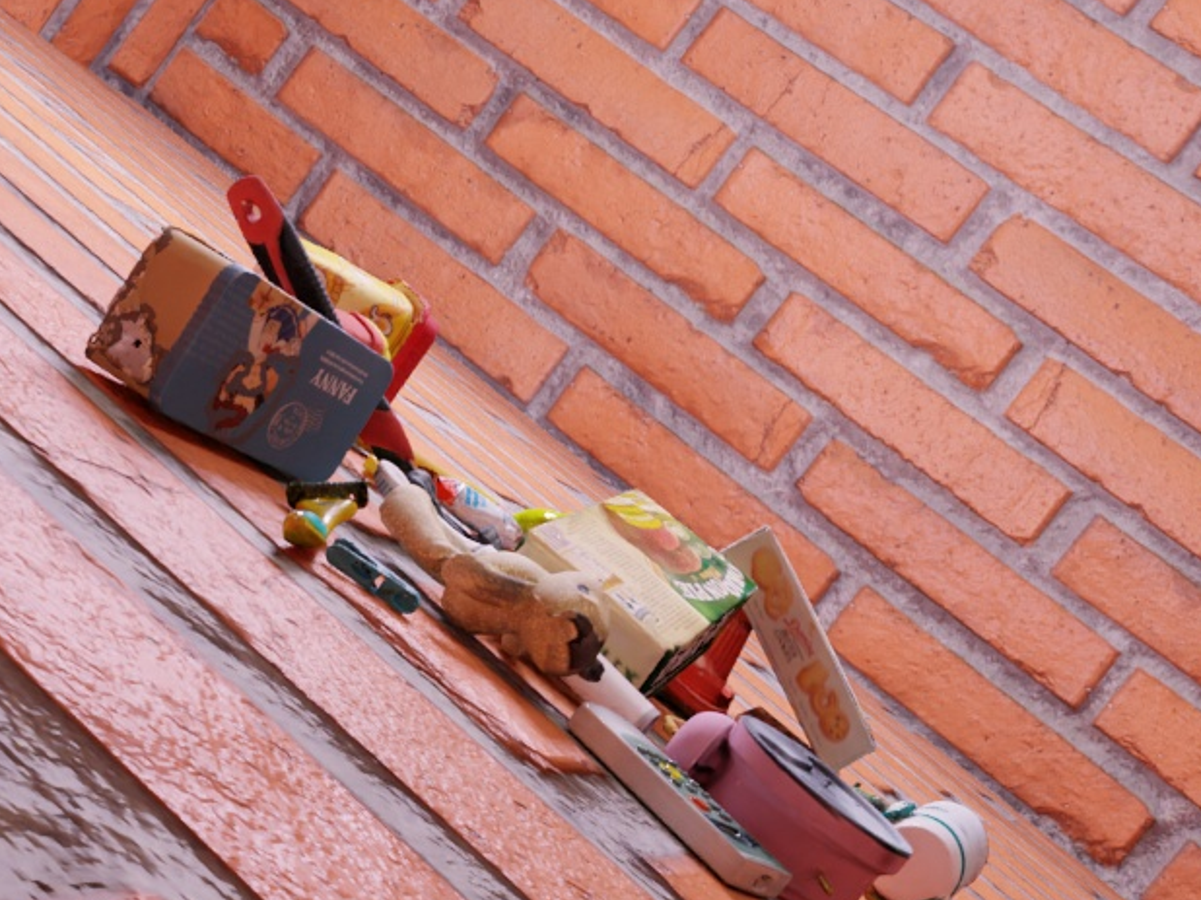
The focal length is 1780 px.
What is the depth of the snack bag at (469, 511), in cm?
133.8
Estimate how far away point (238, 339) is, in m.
0.924
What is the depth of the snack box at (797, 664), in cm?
134.7
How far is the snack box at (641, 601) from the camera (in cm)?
114.1
